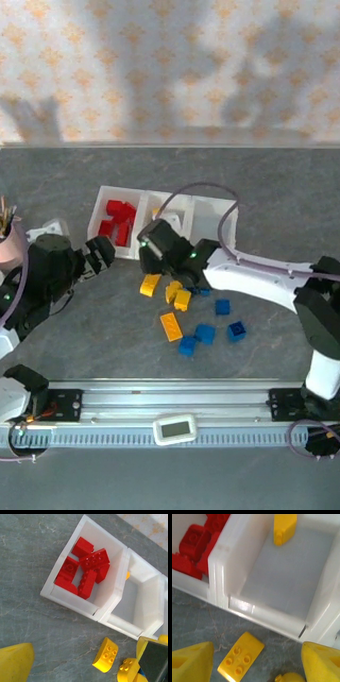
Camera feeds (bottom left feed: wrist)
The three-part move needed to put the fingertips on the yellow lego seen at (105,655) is 1.1 centimeters to the right, 14.7 centimeters down and 12.7 centimeters forward.
